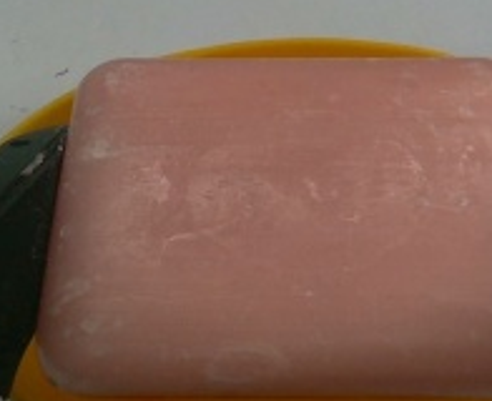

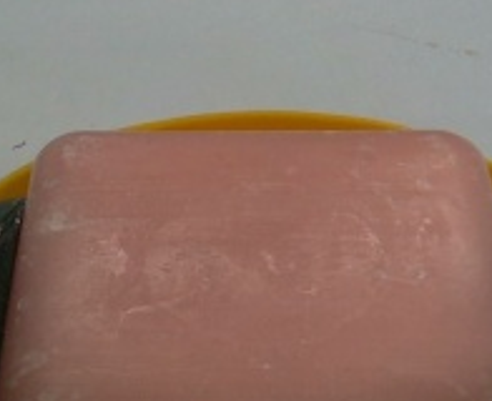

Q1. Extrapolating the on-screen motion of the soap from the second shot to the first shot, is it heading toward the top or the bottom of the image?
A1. the top

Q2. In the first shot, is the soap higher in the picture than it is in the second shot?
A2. yes

